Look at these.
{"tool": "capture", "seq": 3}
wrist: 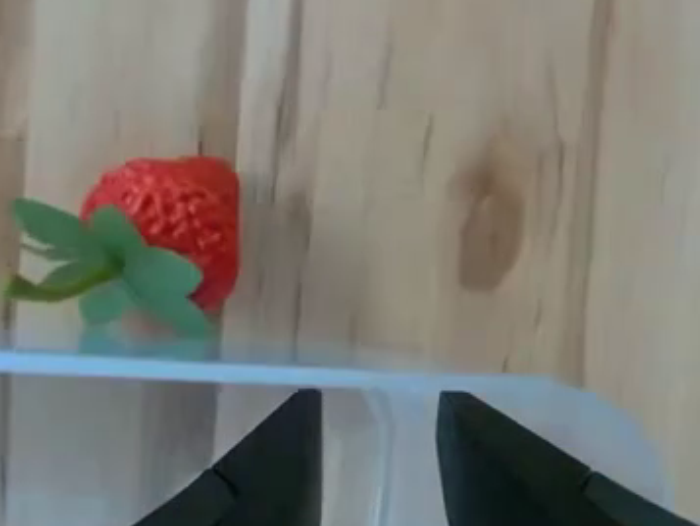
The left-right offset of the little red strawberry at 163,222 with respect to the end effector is 4.1 cm to the left.
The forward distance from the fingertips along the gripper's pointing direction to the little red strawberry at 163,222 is 1.7 cm.
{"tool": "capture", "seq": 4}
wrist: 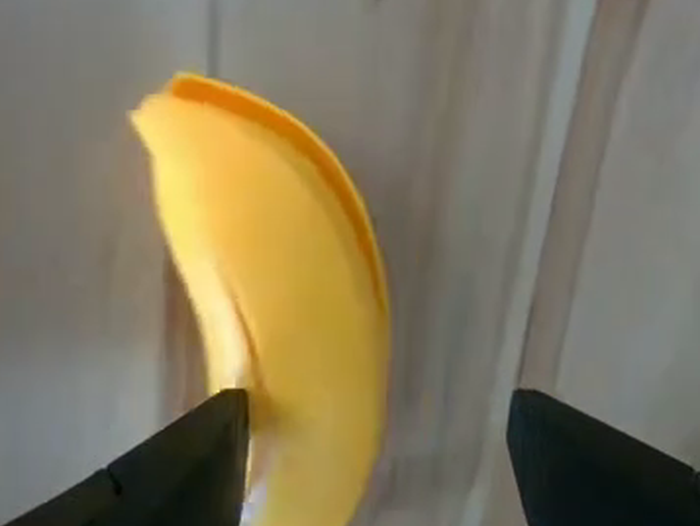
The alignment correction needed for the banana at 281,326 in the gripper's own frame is 1.9 cm to the left and 1.5 cm up.
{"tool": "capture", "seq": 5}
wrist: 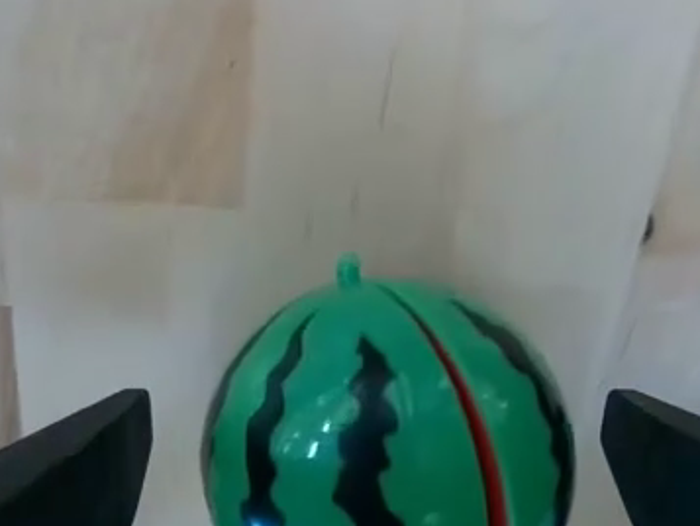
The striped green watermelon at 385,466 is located 1.8 cm from the end effector's fingertips.
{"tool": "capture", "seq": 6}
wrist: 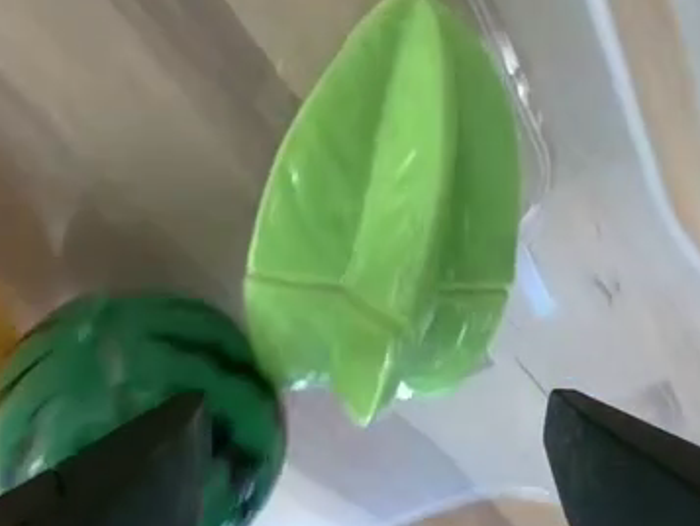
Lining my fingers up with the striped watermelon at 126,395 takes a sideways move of 4.7 cm to the left.
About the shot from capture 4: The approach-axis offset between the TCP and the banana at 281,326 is 0.6 cm.
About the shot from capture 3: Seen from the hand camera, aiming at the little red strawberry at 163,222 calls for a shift up.
